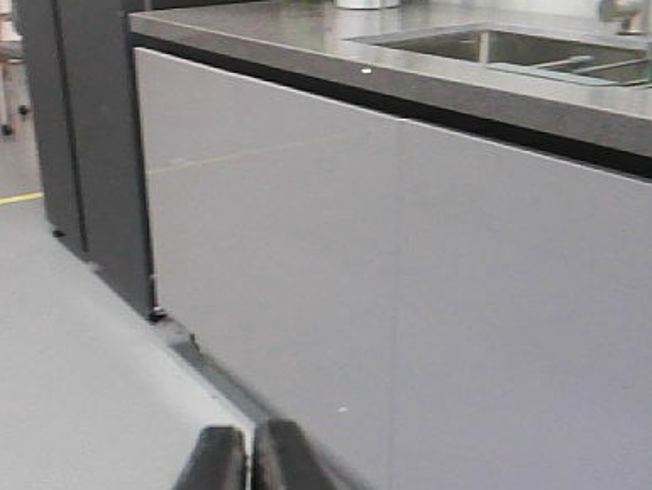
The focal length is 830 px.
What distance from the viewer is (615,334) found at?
3.236ft

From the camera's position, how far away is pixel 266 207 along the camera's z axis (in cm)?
157.5

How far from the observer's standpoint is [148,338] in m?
2.192

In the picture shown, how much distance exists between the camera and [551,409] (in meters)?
1.092

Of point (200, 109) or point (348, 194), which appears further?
point (200, 109)

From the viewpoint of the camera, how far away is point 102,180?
7.672 feet

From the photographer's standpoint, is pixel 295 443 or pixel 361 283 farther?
pixel 361 283

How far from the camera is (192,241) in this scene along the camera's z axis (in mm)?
1897

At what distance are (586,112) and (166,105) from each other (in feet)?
3.633

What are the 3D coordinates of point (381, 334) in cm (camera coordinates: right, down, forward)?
(8.9, 14.5, 135.9)

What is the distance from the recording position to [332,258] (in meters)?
1.430

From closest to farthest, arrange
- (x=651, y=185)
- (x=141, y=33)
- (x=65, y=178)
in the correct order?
(x=651, y=185) < (x=141, y=33) < (x=65, y=178)

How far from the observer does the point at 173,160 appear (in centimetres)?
187.5

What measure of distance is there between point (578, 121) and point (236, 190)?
0.835 m

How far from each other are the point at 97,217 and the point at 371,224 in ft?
4.504

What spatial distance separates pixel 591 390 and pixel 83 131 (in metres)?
1.762

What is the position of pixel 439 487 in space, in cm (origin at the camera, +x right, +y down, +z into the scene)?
(17.6, 38.0, 132.6)
